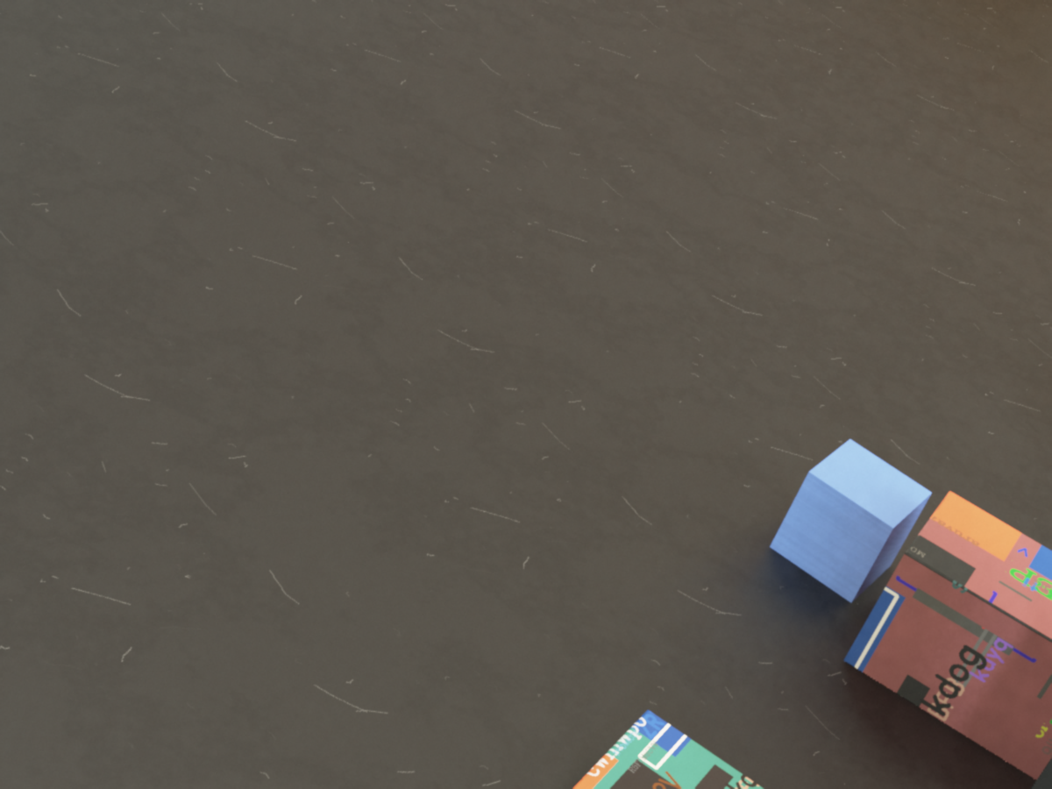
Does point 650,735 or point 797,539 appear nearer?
point 650,735

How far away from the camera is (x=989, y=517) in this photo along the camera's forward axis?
1.002 meters

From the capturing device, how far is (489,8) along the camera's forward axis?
1.502 meters

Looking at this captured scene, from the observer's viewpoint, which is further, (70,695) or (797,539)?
(797,539)

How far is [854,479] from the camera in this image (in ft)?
3.380

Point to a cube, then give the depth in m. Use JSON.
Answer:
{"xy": [849, 520], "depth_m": 1.017}

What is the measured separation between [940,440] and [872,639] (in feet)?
0.833

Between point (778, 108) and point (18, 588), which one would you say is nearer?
point (18, 588)

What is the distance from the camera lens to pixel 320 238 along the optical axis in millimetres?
1150

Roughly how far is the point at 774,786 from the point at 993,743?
13.4 centimetres

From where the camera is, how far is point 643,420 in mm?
1107

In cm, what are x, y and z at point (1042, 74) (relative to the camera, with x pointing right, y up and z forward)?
(46.3, 28.7, 179.9)

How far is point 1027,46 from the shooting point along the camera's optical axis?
185.0 cm

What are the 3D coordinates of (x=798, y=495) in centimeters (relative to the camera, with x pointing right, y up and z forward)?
(14.0, -5.2, 102.9)

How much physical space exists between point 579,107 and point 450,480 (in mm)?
484

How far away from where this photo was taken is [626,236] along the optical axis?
4.192ft

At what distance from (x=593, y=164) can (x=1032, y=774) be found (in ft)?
1.796

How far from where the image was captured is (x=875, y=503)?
101.8 centimetres
